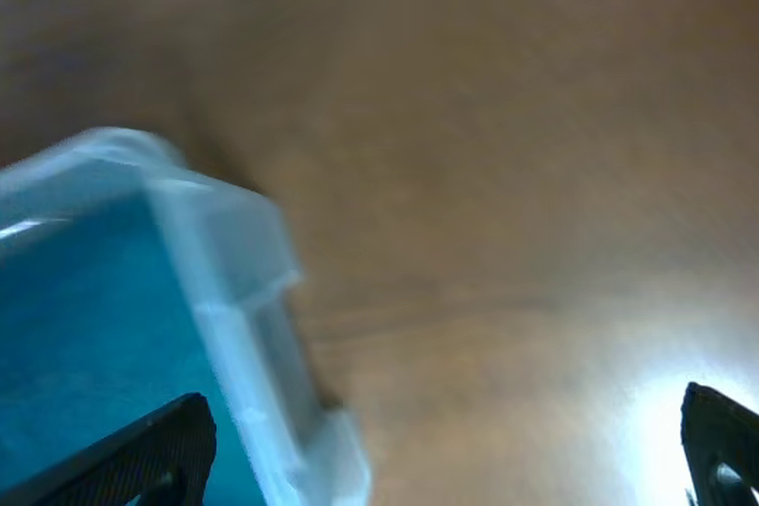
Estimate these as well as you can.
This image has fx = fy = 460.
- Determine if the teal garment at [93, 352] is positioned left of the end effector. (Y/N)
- Y.
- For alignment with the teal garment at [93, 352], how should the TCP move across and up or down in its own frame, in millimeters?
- In the gripper's frame, pointing the fingers straight at the teal garment at [93, 352] calls for a shift of 188 mm to the left and 85 mm down.
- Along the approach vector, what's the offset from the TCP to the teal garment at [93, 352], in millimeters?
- The gripper's remaining advance to be level with the teal garment at [93, 352] is 133 mm.
